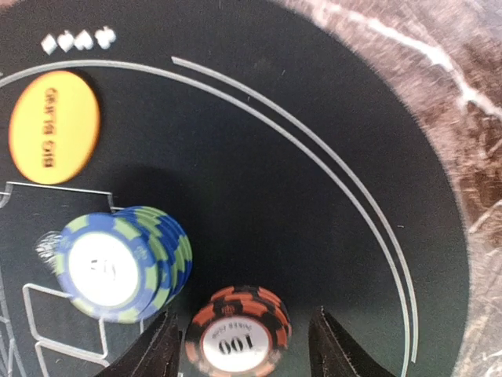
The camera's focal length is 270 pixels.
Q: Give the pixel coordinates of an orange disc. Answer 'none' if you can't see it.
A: (53, 126)
